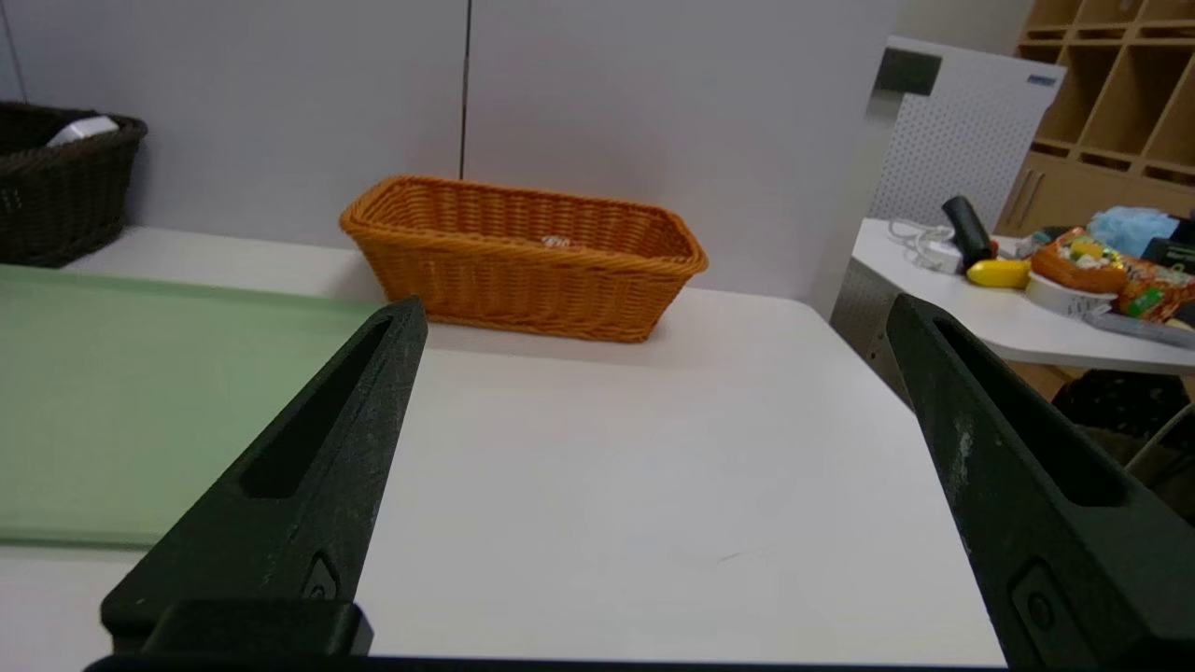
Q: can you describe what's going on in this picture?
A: a dark gripper is open over a mostly clear white table, with wicker containers sitting toward the back and a flat green surface on the left. off to the right there's another white table with a jumble of items on it, plus wooden shelving behind.
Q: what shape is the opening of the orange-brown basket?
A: it's roughly rectangular with rounded corners.
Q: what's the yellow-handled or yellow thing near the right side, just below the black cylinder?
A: it's a small, smooth yellow object with a rounded, elongated look.
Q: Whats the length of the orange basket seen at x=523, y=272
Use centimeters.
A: 25.5
